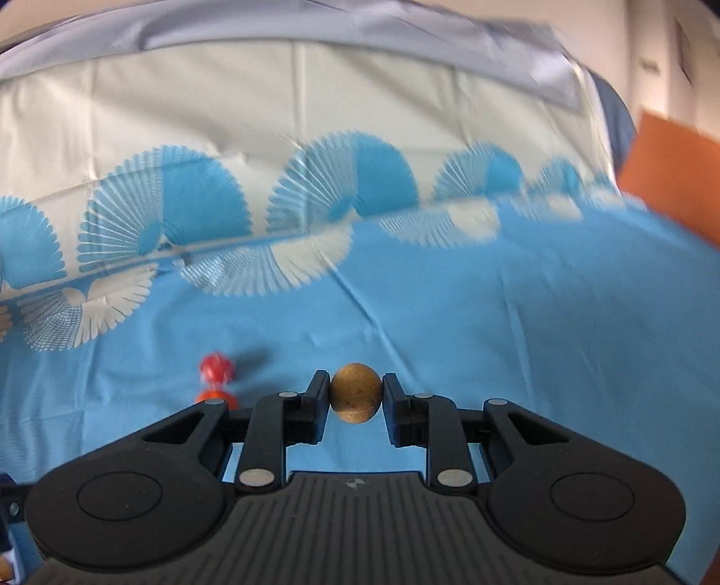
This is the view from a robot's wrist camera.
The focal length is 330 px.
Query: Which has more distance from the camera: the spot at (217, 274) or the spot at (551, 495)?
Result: The spot at (217, 274)
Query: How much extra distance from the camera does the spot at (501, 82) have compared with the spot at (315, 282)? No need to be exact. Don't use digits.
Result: Sixteen centimetres
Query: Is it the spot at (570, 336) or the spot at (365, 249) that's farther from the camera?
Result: The spot at (365, 249)
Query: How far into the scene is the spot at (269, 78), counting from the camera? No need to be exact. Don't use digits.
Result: Forty-one centimetres
